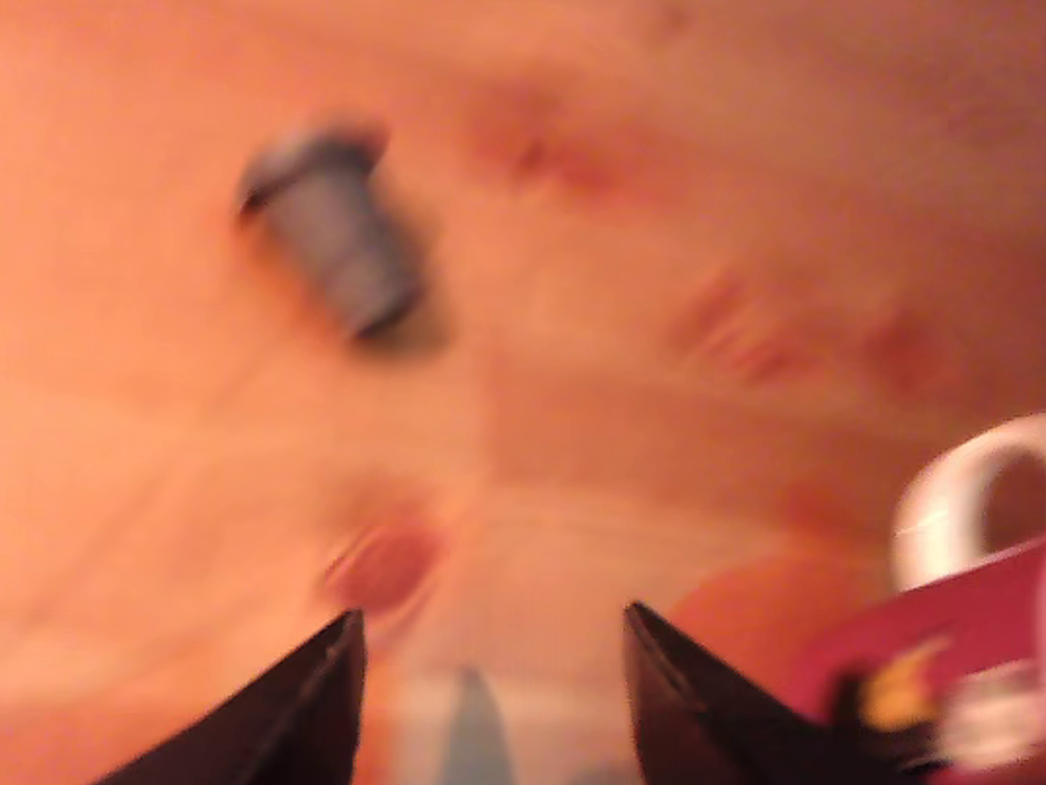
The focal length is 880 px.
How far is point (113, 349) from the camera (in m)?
0.196
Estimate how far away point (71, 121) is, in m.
0.217
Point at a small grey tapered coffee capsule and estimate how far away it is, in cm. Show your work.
Pixel: (308, 187)
Edges: (301, 137), (357, 336)
Span in pixels = √((357 - 301)² + (336 - 137)²) = 207 px
True span ≈ 4.6 cm
Distance = focal length × true span / span in pixels = 880 × 4.6 / 207 = 19.6 cm
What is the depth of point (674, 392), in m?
0.252
